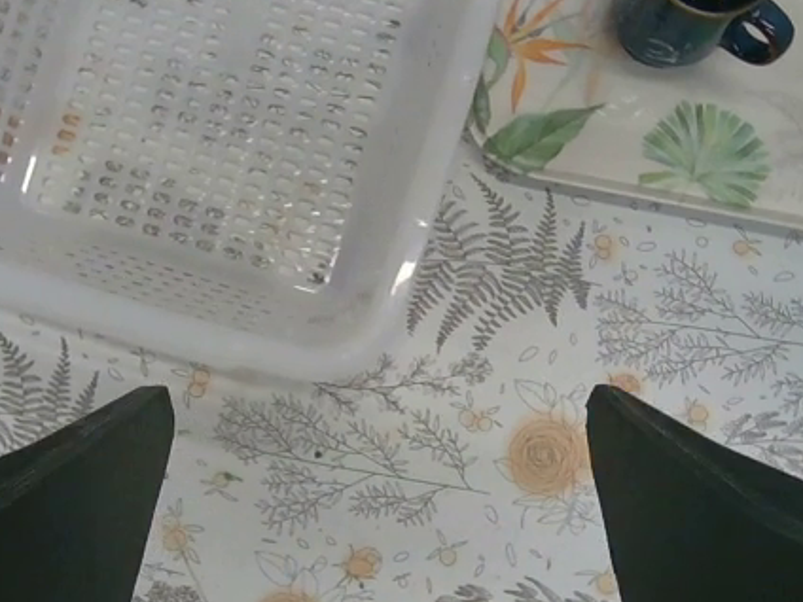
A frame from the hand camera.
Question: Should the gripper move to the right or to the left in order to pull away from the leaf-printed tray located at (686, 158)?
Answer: left

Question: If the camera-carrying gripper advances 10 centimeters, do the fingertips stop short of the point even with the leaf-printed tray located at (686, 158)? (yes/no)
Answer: yes

